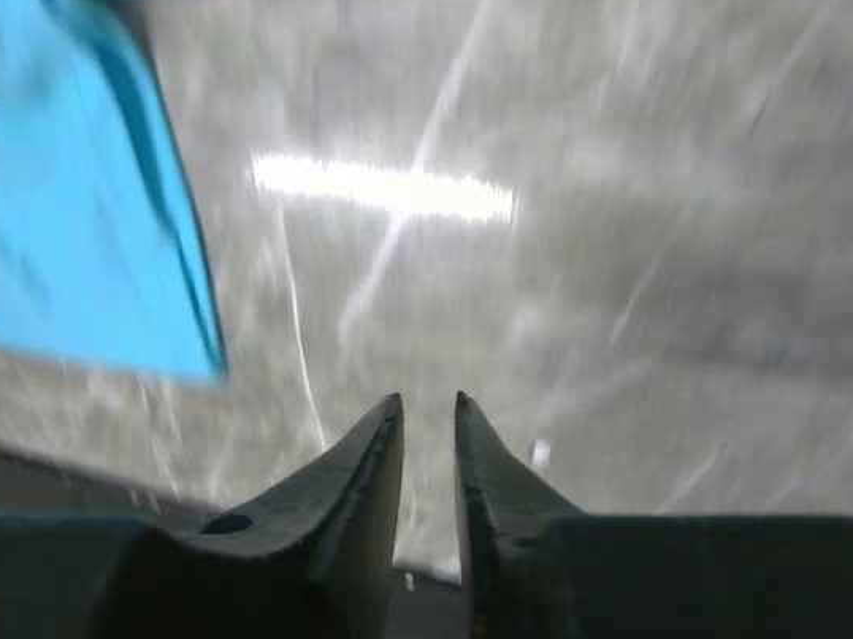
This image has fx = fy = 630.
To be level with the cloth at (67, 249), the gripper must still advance 99 mm.
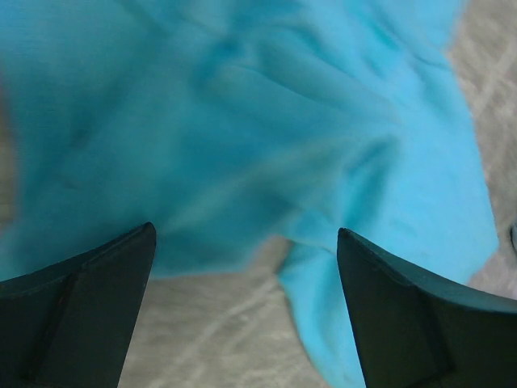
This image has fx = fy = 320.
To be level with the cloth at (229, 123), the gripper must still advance 44 mm.
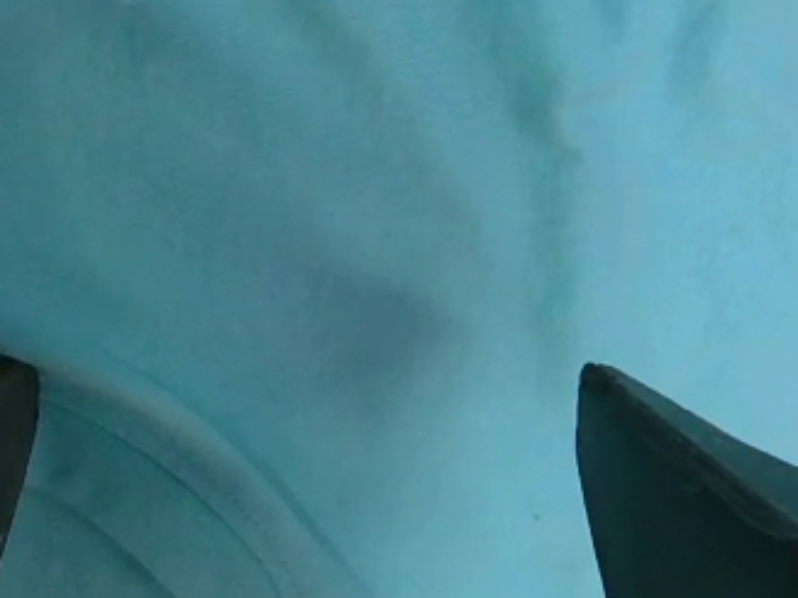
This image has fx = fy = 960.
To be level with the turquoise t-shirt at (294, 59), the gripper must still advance 49 mm.
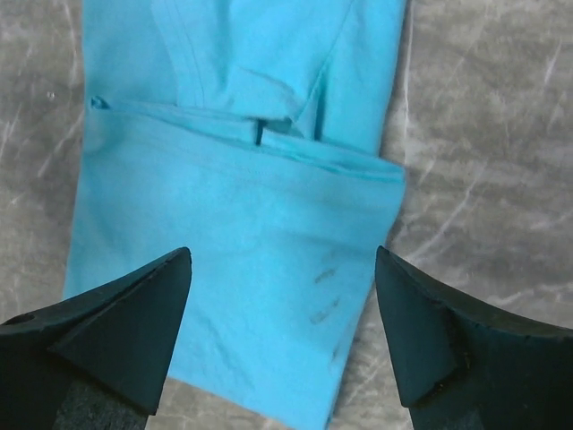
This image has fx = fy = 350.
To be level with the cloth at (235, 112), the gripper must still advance 88 mm.
